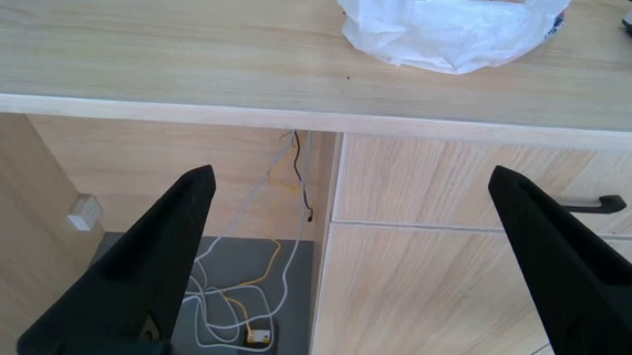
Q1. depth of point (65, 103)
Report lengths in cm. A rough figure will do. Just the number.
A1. 27

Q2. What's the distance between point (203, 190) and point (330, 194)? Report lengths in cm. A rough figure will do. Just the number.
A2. 26

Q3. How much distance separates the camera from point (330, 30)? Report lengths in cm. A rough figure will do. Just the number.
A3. 37

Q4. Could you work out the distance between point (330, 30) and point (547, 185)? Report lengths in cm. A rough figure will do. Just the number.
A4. 26

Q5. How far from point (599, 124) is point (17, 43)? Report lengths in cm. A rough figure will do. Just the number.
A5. 49

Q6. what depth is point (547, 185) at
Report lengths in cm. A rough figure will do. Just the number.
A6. 34

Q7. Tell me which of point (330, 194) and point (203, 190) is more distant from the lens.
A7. point (330, 194)

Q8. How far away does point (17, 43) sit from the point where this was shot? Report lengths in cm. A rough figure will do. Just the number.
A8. 32

